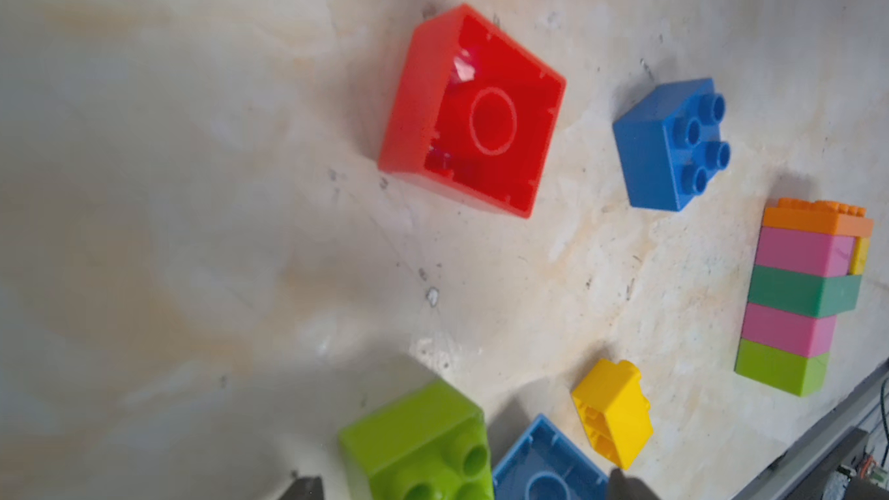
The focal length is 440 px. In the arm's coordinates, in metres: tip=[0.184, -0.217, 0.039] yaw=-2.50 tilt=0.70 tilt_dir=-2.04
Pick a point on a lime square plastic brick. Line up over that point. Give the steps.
Lime square plastic brick: at (416, 449)
Going straight down, the gripper lands at: (445, 480)
Gap right in the image: about -0.005 m
Gap up in the image: about 0.008 m
Image right, in the arm's axes = (cos(yaw), sin(yaw)) = (cos(-2.50), sin(-2.50)) = (-0.801, -0.598)
Image up, in the arm's axes = (-sin(yaw), cos(yaw)) = (0.598, -0.801)
Move = gap right * image right + gap up * image up = -0.005 * (-0.801, -0.598) + 0.008 * (0.598, -0.801) = (0.009, -0.003) m
Goal = tip + move = (0.184, -0.217) + (0.009, -0.003) = (0.193, -0.220) m
Length of the move = sqrt(0.009^2 + (-0.003)^2) = 0.009 m
Lined up before the move (within 0.02 m)? 0.009 < 0.02, so yes
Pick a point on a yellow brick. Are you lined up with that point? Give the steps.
Yellow brick: at (612, 405)
Going straight down, the gripper lands at: (445, 480)
Gap right in the image: about 0.072 m
Gap up in the image: about -0.010 m, after correcting for the viewing angle (in raw pixels, the point is above the landing spot)
Image right, in the arm's axes = (cos(yaw), sin(yaw)) = (cos(-2.50), sin(-2.50)) = (-0.801, -0.598)
Image up, in the arm's axes = (-sin(yaw), cos(yaw)) = (0.598, -0.801)
Move = gap right * image right + gap up * image up = 0.072 * (-0.801, -0.598) + (-0.010) * (0.598, -0.801) = (-0.064, -0.035) m
Goal = tip + move = (0.184, -0.217) + (-0.064, -0.035) = (0.120, -0.252) m
Length of the move = sqrt((-0.064)^2 + (-0.035)^2) = 0.073 m
Lined up (within 0.02 m)? 0.073 >= 0.02, so no
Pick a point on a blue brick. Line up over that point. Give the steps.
Blue brick: at (672, 150)
Going straight down, the gripper lands at: (445, 480)
Gap right in the image: about 0.087 m
Gap up in the image: about 0.068 m
Image right, in the arm's axes = (cos(yaw), sin(yaw)) = (cos(-2.50), sin(-2.50)) = (-0.801, -0.598)
Image up, in the arm's axes = (-sin(yaw), cos(yaw)) = (0.598, -0.801)
Move = gap right * image right + gap up * image up = 0.087 * (-0.801, -0.598) + 0.068 * (0.598, -0.801) = (-0.029, -0.106) m
Goal = tip + move = (0.184, -0.217) + (-0.029, -0.106) = (0.155, -0.323) m
Length of the move = sqrt((-0.029)^2 + (-0.106)^2) = 0.110 m
Lined up before the move (within 0.02 m)? 0.110 >= 0.02, so no
